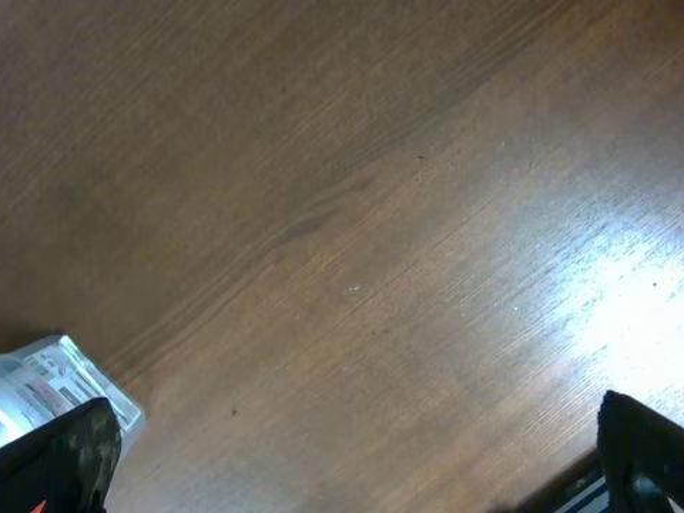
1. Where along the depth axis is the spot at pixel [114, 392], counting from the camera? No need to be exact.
39 cm
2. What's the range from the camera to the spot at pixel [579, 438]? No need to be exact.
41 cm
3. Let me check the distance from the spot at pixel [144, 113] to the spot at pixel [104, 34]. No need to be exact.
7 cm
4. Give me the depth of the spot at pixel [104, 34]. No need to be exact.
36 cm
